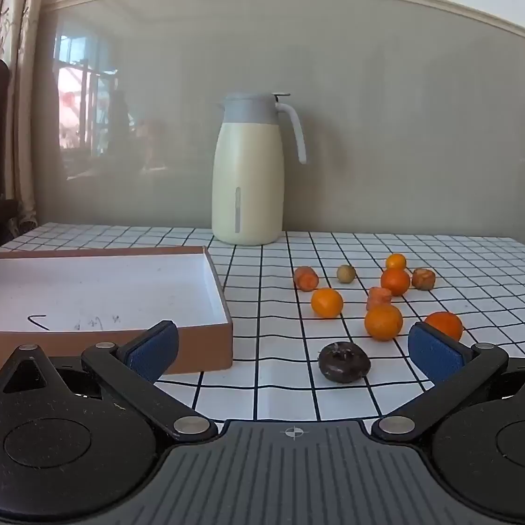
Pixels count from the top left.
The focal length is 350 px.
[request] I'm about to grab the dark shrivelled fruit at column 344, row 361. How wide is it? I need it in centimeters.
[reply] 3.9 centimeters
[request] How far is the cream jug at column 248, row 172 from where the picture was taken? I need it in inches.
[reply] 23.0 inches
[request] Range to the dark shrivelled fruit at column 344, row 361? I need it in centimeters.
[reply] 27.5 centimeters
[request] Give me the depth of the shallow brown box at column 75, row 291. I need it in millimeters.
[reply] 384 millimeters
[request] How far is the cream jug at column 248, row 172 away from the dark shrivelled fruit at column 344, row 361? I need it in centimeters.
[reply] 39.4 centimeters
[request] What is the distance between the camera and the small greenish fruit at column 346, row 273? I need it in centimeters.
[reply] 47.7 centimeters
